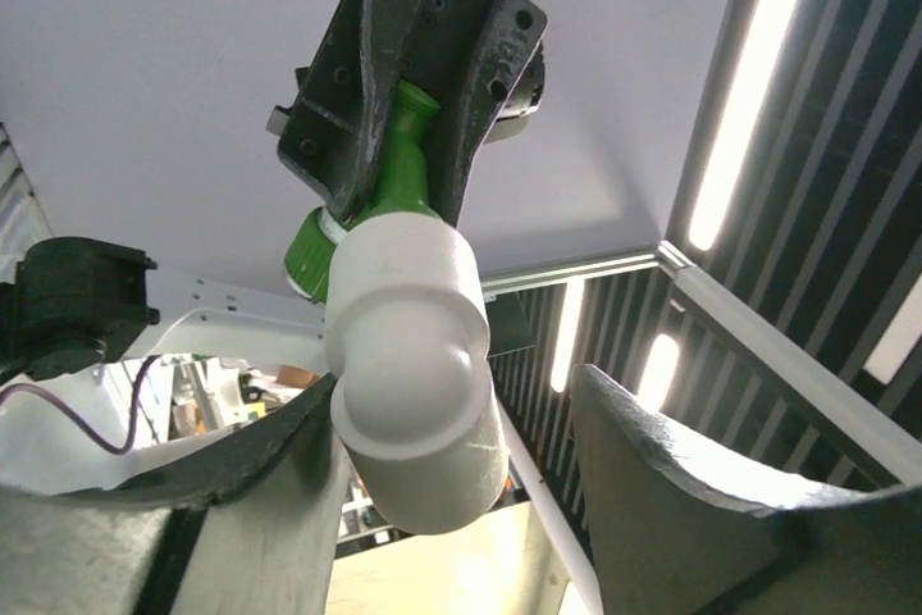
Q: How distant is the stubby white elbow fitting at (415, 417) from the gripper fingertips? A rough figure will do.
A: roughly 2 in
